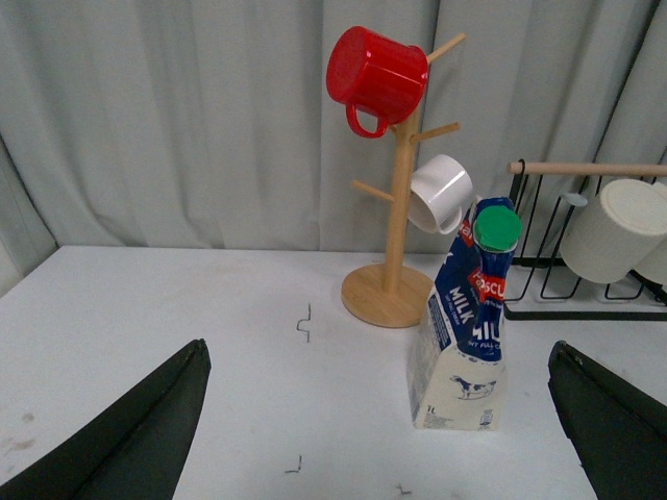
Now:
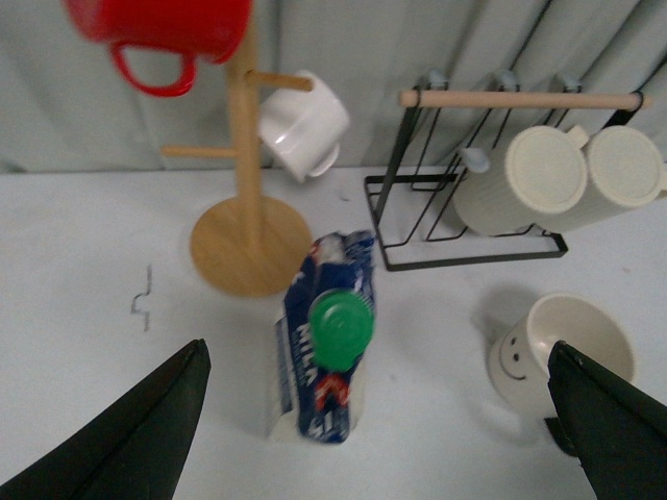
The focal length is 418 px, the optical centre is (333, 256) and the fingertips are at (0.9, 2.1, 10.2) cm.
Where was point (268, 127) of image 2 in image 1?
[417, 184]
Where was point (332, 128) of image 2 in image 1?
[462, 188]
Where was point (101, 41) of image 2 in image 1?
[345, 101]
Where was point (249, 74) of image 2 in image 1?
[413, 136]
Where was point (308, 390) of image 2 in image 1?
[464, 326]
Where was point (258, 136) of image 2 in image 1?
[411, 189]
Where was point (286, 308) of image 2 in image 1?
[437, 286]
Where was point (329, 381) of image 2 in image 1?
[488, 284]
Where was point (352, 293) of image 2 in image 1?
[505, 206]
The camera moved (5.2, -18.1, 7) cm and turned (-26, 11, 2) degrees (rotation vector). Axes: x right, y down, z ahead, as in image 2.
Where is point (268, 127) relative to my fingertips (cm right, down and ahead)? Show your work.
Match in image 1: (417, 184)
Lens distortion: small
Without the rotation = (417, 184) rotated by (26, -11, -2) degrees = (336, -43)
Disparity in y = -43 − 127 = -170 px
Pixels from centre = -43 − 256 = -299 px
Depth = (focal length × move down − pixels from centre × move ahead) ÷ disparity = (418 × (-18.1) − (-299) × 7) ÷ (-170) = (-7565.8 − (-2093)) ÷ (-170) = -5472.8 ÷ (-170) = 32.2 cm
Right of the camera = (x − centre x) × depth ÷ focal length = (268 − 333) × 32.2 ÷ 418 = -5.0 cm
Down from the camera = (y − centre y) × depth ÷ focal length = (127 − 256) × 32.2 ÷ 418 = -9.9 cm
From the fingertips = (right, down, depth) − fingertips = (-5.0, -9.9, 32.2) − (0.9, 2.1, 10.2) = (-5.9, -12.0, 22.0) cm
Is that point where the fingertips would close? no
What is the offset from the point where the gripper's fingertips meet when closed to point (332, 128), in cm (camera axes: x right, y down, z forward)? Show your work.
Match in image 1: (462, 188)
Lens distortion: small
Without the rotation = (462, 188) rotated by (26, -11, -2) degrees = (387, -35)
Disparity in y = -35 − 128 = -163 px
Pixels from centre = -35 − 256 = -291 px
Depth = (focal length × move down − pixels from centre × move ahead) ÷ disparity = (418 × (-18.1) − (-291) × 7) ÷ (-163) = (-7565.8 − (-2037)) ÷ (-163) = -5528.8 ÷ (-163) = 33.9 cm
Right of the camera = (x − centre x) × depth ÷ focal length = (332 − 333) × 33.9 ÷ 418 = -0.1 cm
Down from the camera = (y − centre y) × depth ÷ focal length = (128 − 256) × 33.9 ÷ 418 = -10.4 cm
From the fingertips = (right, down, depth) − fingertips = (-0.1, -10.4, 33.9) − (0.9, 2.1, 10.2) = (-1.0, -12.5, 23.7) cm
Is that point where the fingertips would close? no
